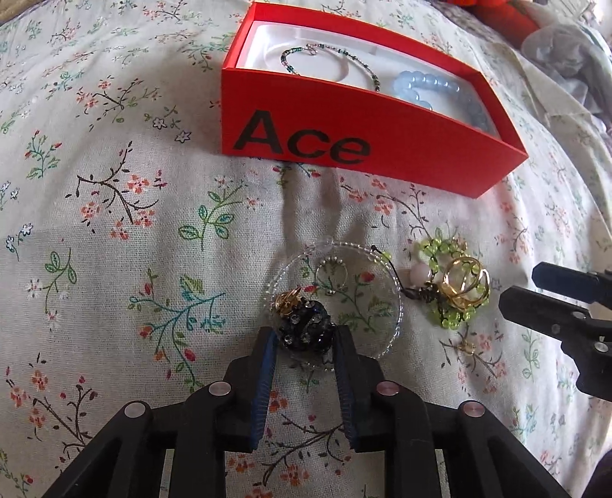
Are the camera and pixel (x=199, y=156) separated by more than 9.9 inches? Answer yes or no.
no
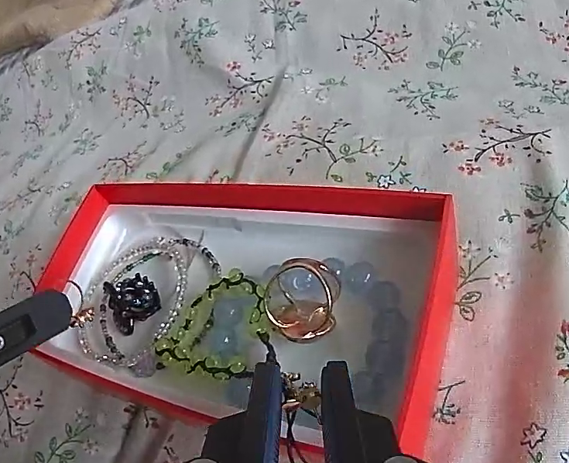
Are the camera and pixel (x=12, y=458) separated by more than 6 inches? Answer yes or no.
yes
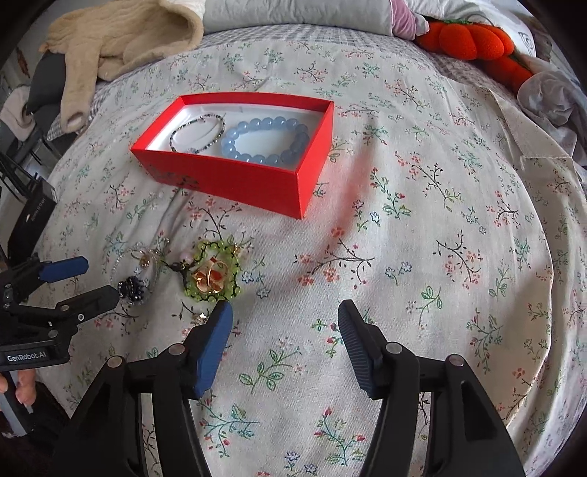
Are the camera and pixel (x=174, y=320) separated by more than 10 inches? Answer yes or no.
no
